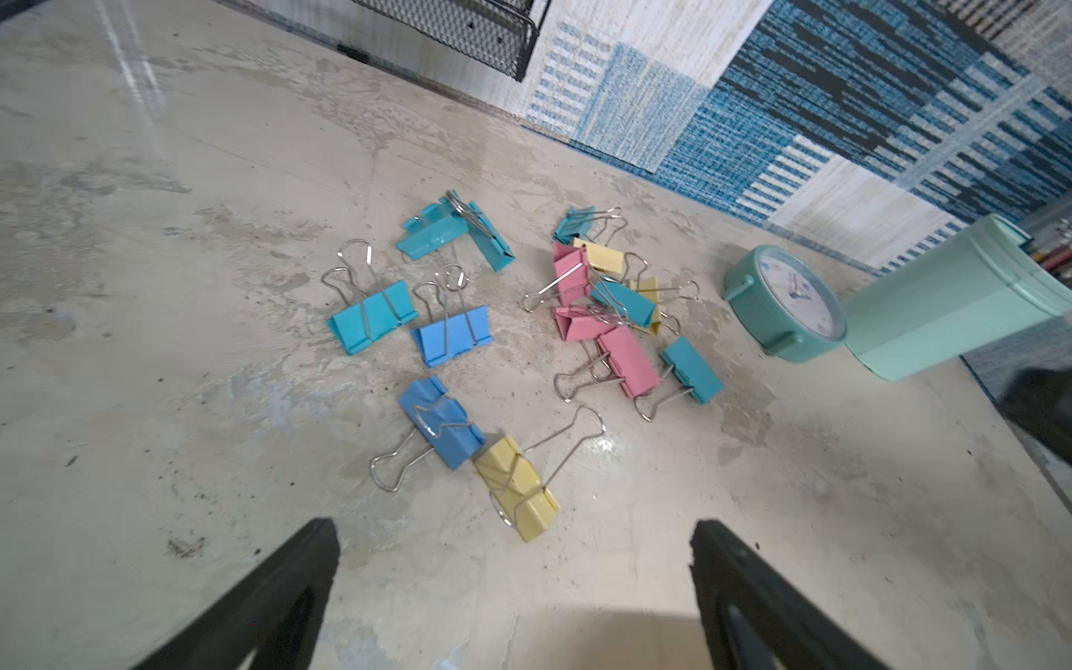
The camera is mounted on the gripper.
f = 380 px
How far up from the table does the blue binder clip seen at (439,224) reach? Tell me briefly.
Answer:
I'd say 4.6 centimetres.
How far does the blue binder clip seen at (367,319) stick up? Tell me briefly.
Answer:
Its top is 1.8 centimetres up.
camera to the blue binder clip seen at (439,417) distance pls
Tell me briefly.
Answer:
20.6 centimetres.
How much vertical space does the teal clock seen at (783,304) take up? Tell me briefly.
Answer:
It's 4.0 centimetres tall.
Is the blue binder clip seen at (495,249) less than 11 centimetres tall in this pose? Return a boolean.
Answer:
True
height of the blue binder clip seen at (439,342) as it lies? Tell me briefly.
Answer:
It stands 1.8 centimetres high.
